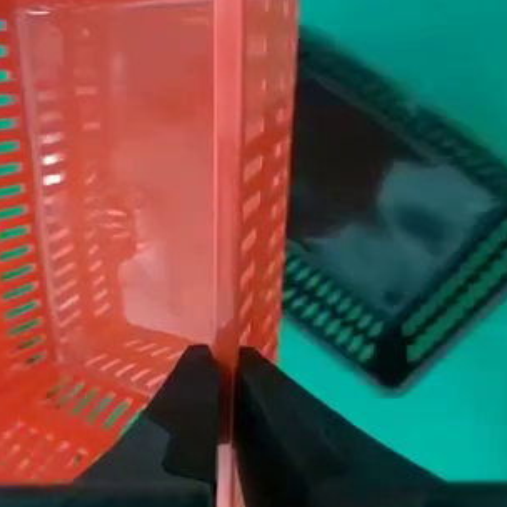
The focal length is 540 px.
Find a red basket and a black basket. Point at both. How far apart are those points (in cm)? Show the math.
Red basket: pixel (59, 102), depth: about 18.2 cm
Black basket: pixel (389, 336), depth: about 27.2 cm
Difference across the image: about 17.0 cm
Depth difference = 27.2 - 18.2 = 9.0 cm
Total distance = sqrt(difference across the image^2 + depth difference^2) = sqrt(17.0^2 + 9.0^2) = 19.2 cm
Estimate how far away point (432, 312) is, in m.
0.255
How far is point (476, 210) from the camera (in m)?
0.258
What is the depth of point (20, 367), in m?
0.197
